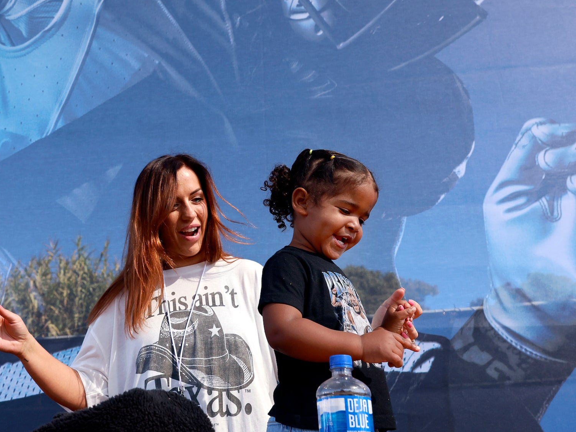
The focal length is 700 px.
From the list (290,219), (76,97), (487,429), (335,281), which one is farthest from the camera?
(76,97)

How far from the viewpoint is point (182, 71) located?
2.32 meters

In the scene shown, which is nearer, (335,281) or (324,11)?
(335,281)

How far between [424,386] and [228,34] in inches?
50.0

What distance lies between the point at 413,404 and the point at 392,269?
37 centimetres

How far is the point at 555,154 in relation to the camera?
212 centimetres

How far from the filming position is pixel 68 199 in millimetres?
2200

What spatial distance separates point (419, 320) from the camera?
200cm

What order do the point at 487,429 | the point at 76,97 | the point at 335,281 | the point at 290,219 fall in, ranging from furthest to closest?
the point at 76,97, the point at 487,429, the point at 290,219, the point at 335,281

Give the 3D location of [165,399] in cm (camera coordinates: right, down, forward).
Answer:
(-9, 13, 51)

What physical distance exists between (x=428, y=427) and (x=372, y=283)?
0.40 metres

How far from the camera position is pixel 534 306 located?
6.47 feet

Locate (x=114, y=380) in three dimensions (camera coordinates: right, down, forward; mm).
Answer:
(-300, 283, 1192)

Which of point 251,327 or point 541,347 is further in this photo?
point 541,347

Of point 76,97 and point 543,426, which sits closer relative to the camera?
point 543,426

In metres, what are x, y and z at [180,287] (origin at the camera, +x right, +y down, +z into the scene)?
(-0.20, 0.13, 1.27)

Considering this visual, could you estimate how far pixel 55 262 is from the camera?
2128 mm

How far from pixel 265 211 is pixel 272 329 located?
4.08 ft

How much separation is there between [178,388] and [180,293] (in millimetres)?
179

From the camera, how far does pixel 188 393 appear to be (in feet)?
3.76

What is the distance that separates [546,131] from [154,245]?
1.36 metres

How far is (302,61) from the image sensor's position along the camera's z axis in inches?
90.2

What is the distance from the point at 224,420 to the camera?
45.2 inches
